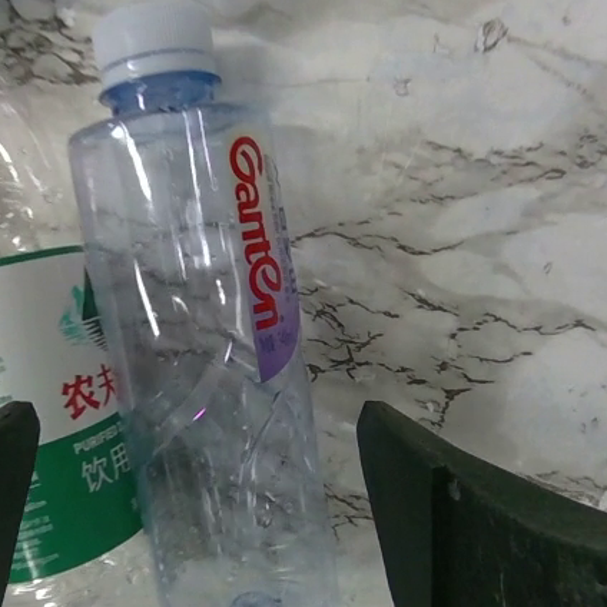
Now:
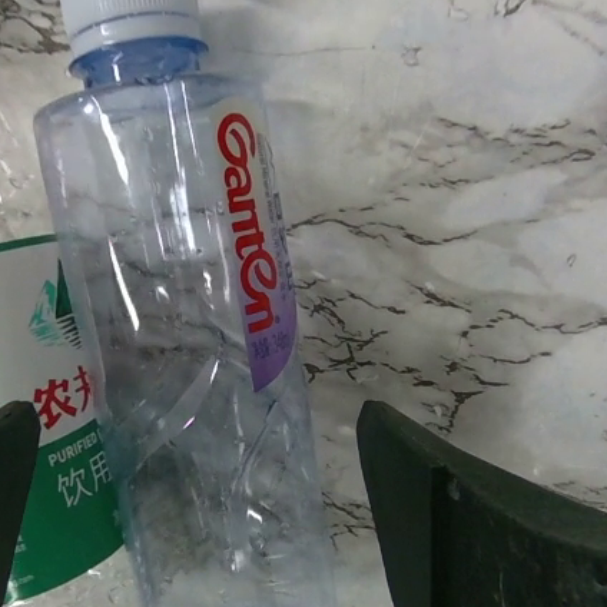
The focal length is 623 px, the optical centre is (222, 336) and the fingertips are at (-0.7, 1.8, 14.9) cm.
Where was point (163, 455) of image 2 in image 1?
[177, 450]
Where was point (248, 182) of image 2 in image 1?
[256, 197]
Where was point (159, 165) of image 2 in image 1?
[178, 182]
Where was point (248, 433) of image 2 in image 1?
[252, 426]
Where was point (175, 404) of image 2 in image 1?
[186, 398]
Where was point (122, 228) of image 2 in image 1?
[141, 240]
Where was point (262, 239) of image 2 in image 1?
[268, 247]
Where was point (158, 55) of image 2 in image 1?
[176, 86]
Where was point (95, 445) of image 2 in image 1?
[116, 437]
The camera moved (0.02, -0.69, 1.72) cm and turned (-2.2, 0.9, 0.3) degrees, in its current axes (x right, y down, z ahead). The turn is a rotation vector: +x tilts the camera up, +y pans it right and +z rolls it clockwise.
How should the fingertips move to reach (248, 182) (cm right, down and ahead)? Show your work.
In image 1: (256, 197)
Lens distortion: small, but the shift is too small to rely on once the turn is undone
Depth ≈ 13.7 cm
Right of the camera = (x − centre x) × depth / focal length = (248 − 222) × 13.7 / 623 = 0.6 cm
Down from the camera = (y − centre y) × depth / focal length = (182 − 336) × 13.7 / 623 = -3.4 cm
From the fingertips = (right, down, depth) − fingertips = (0.6, -3.4, 13.7) − (-0.7, 1.8, 14.9) = (1.3, -5.2, -1.2) cm
Between the fingers? no
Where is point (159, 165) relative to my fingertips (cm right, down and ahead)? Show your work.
In image 1: (178, 182)
Lens distortion: small
With the camera's turn undone = (178, 182) rotated by (2.2, -0.9, -0.3) degrees = (167, 156)
Shift in y = 156 − 165 = -9 px, too small to triangulate
Depth ≈ 13.8 cm
Right of the camera = (x − centre x) × depth / focal length = (159 − 222) × 13.8 / 623 = -1.4 cm
Down from the camera = (y − centre y) × depth / focal length = (165 − 336) × 13.8 / 623 = -3.8 cm
From the fingertips = (right, down, depth) − fingertips = (-1.4, -3.8, 13.8) − (-0.7, 1.8, 14.9) = (-0.7, -5.6, -1.1) cm
Between the fingers? no
